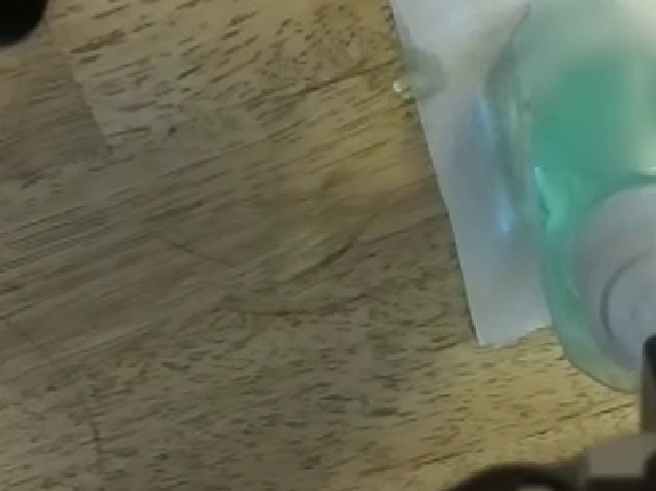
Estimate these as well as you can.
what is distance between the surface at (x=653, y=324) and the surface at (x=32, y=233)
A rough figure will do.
219 mm.
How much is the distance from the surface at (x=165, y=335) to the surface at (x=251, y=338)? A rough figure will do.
26 mm.
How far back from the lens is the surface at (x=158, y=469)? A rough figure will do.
383 mm.
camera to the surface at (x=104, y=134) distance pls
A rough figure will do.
344 mm.
